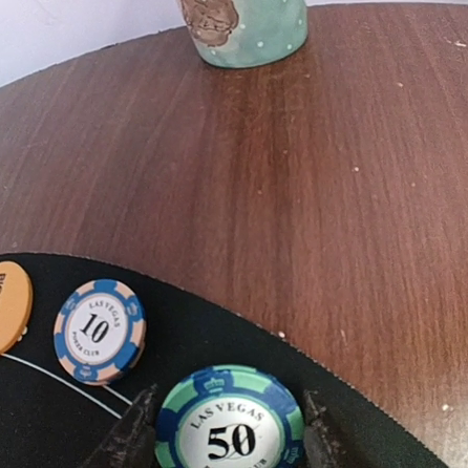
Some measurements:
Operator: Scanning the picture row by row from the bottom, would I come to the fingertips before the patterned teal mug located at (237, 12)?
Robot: Yes.
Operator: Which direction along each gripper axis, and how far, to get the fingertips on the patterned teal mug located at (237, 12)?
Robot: 0.4 cm right, 12.3 cm up, 13.4 cm forward.
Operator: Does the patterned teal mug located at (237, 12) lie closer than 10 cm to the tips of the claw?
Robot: No.
